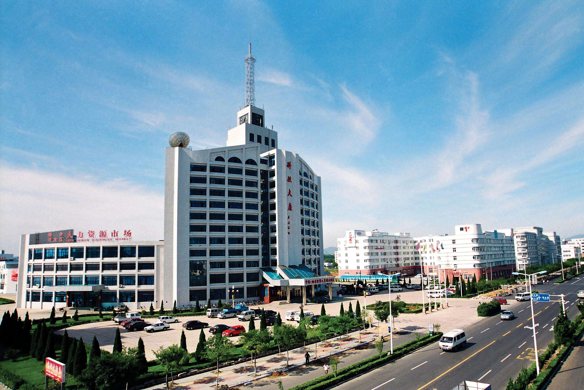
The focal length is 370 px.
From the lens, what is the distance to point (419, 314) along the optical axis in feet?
234

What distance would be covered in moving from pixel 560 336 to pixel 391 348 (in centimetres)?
1991

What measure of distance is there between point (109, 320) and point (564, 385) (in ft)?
232

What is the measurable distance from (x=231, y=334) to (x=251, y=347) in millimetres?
18034

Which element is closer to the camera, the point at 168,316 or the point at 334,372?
the point at 334,372

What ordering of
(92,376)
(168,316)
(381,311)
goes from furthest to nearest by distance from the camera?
1. (168,316)
2. (381,311)
3. (92,376)

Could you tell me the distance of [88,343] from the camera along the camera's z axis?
5203cm

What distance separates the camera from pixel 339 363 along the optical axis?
1607 inches

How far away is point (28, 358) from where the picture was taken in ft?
154

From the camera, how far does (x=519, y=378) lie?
29.3m

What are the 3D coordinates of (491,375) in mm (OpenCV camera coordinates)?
(19152, 17277, 35406)

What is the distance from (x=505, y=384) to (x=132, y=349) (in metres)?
33.9

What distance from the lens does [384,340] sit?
5091 cm

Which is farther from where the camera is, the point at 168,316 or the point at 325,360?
the point at 168,316

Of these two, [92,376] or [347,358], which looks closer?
[92,376]

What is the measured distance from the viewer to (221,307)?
7894cm

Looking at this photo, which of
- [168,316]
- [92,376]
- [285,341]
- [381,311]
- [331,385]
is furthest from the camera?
[168,316]

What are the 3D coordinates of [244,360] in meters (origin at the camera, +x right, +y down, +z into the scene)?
(-5.53, 19.22, 43.03)

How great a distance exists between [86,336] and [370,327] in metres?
44.7

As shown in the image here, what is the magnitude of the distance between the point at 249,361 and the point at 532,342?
118 feet

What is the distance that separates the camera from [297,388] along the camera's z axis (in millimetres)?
31906

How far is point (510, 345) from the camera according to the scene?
153ft

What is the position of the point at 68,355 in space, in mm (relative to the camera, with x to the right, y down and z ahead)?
(-23242, 16681, 38375)
